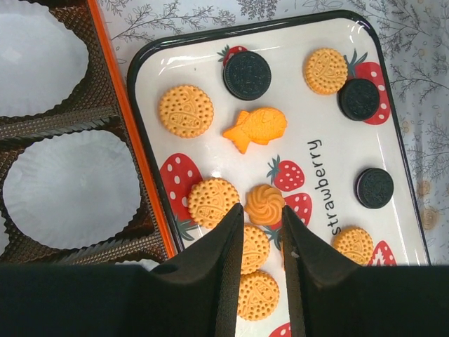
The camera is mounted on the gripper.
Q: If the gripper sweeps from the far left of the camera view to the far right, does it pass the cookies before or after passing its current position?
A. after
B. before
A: B.
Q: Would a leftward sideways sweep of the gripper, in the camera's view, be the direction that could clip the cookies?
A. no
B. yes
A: B.
